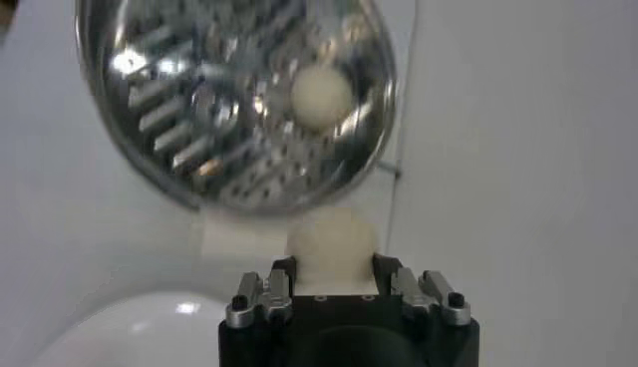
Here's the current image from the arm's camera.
The z-distance from the camera to the spot at pixel (34,319) is 0.381 m.
The range offset of the spot at pixel (464,249) beyond the spot at pixel (369,319) is 0.325 m.
Between the spot at pixel (154,27) and the spot at pixel (288,34), the one that lies farther from the camera is the spot at pixel (288,34).
Of the spot at pixel (532,87) and the spot at pixel (257,26), the one in front from the camera's view is the spot at pixel (257,26).
